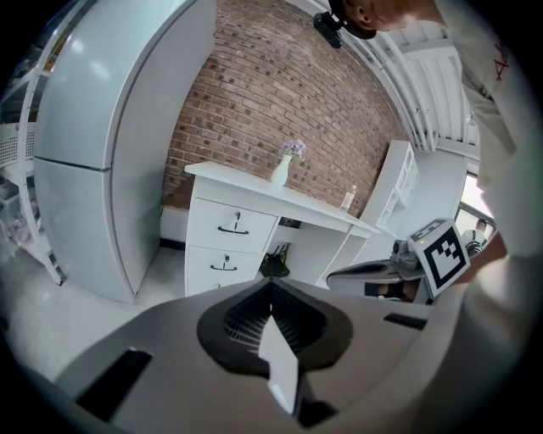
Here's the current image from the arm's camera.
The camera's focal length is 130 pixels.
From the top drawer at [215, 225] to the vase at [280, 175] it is 0.553 meters.
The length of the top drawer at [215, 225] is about 0.306 meters.
